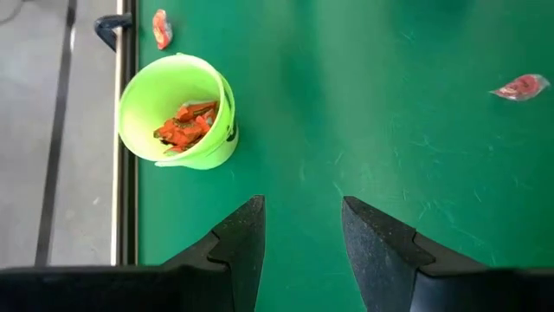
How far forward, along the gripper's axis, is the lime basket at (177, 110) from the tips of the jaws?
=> About 34.3 cm along the axis.
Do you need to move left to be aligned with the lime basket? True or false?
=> true
